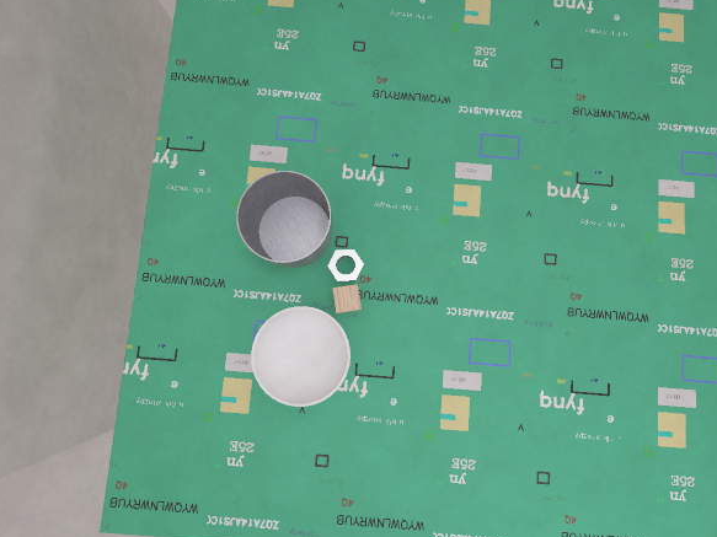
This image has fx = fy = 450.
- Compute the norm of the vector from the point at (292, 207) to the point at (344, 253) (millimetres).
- 95 mm
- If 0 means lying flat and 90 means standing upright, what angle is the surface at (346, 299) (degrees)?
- 0°
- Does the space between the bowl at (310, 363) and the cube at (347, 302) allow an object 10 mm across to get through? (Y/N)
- N
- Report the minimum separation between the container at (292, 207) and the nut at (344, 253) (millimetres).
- 11 mm
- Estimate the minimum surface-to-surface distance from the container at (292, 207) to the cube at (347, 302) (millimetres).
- 40 mm
